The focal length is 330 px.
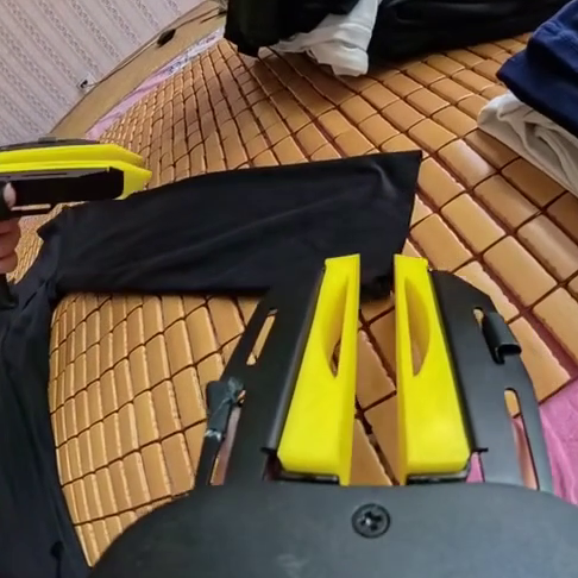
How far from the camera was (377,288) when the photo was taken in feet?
0.539

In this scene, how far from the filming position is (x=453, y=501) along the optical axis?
0.045 m

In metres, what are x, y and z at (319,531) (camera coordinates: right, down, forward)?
(0.003, 0.039, 0.047)

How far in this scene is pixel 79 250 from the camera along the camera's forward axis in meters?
0.370

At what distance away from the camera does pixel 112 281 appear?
30.1 centimetres

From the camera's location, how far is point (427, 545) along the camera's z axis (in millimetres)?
41

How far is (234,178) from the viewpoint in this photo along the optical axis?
0.884ft

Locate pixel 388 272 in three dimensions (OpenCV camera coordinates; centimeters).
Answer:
(5.1, -0.8, 16.9)

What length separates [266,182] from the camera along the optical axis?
9.74 inches

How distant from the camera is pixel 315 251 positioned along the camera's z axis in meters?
0.201

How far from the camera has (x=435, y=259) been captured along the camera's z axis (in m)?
0.160

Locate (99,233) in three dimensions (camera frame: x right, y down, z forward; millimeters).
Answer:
(-221, -57, 360)
